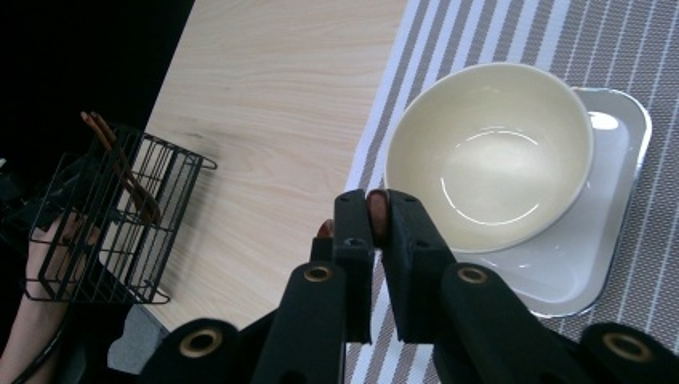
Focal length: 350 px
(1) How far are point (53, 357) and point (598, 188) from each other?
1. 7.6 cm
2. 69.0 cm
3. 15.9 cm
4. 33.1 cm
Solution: 2
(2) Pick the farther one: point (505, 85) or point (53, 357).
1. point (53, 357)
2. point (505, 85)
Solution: 1
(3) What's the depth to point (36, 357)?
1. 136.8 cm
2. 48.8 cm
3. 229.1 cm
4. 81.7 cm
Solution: 2
